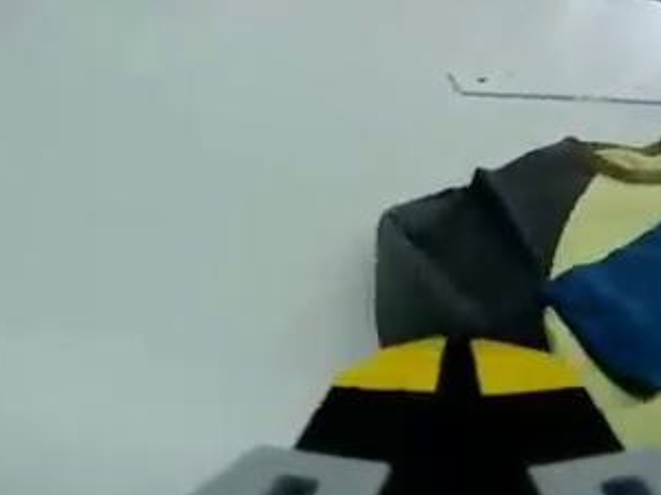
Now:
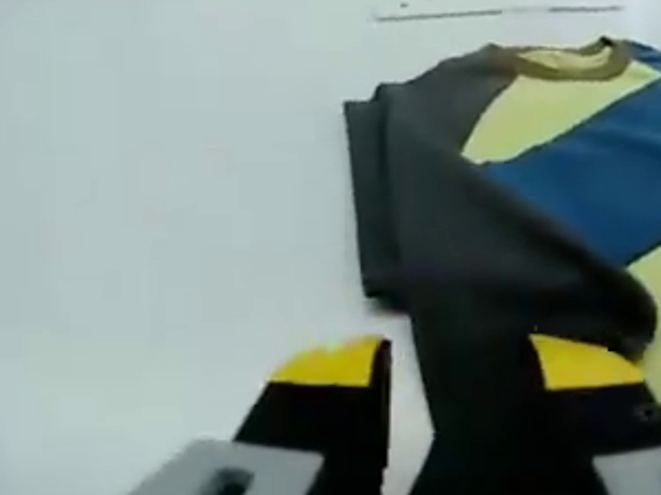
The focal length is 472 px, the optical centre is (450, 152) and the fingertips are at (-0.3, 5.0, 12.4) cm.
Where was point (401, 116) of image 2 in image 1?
[499, 207]
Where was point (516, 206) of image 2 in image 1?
[594, 307]
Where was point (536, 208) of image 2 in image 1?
[613, 310]
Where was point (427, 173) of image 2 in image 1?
[523, 269]
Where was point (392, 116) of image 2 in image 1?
[492, 207]
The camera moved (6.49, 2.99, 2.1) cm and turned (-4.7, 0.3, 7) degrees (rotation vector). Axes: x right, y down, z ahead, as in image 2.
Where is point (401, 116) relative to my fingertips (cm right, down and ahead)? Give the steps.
Match in image 1: (499, 207)
Lens distortion: small
Corrected for the turn = (499, 207) rotated by (4.7, -0.3, -7) degrees = (500, 162)
Shift in x = 500 - 401 = 99 px
Pixels from centre = 500 - 450 = 50 px
Depth = (focal length × move right - pixels from centre × move ahead) / shift = (472 × 6.49 - 50 × 2.1) / 99 = (3063.28 - 105) / 99 = 2958.28 / 99 = 29.9 cm
Right of the camera = (x - centre x) × depth / focal length = (401 - 450) × 29.9 / 472 = -3.1 cm
Down from the camera = (y - centre y) × depth / focal length = (116 - 152) × 29.9 / 472 = -2.3 cm
From the fingertips = (right, down, depth) - fingertips = (-3.1, -2.3, 29.9) - (-0.3, 5.0, 12.4) = (-2.8, -7.3, 17.5) cm
If I closed now, would that point be between the fingertips? no
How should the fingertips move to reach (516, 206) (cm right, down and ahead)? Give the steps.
Match in image 1: (594, 307)
Lens distortion: too large to triangulate
Estimated depth ≈ 22.1 cm
Right of the camera = (x - centre x) × depth / focal length = (516 - 450) × 22.1 / 472 = 3.1 cm
Down from the camera = (y - centre y) × depth / focal length = (206 - 152) × 22.1 / 472 = 2.5 cm
From the fingertips = (right, down, depth) - fingertips = (3.1, 2.5, 22.1) - (-0.3, 5.0, 12.4) = (3.4, -2.5, 9.7) cm
If I closed now, would that point be between the fingertips? no
